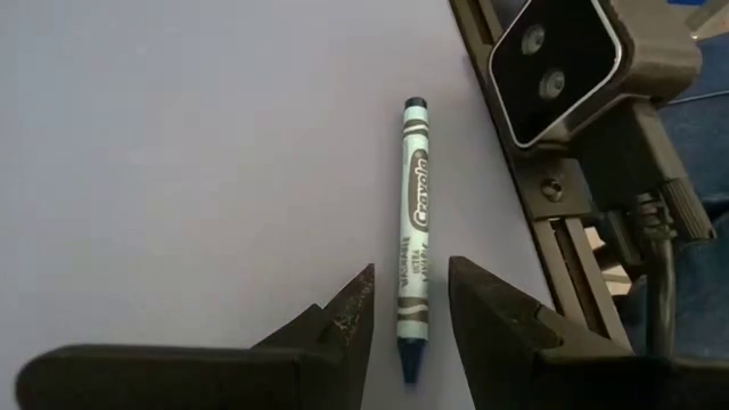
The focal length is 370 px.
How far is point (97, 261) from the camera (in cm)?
9.8
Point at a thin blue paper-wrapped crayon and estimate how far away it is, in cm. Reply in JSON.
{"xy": [412, 232], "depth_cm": 11.0}
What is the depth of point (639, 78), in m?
0.09
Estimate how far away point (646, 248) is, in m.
0.10
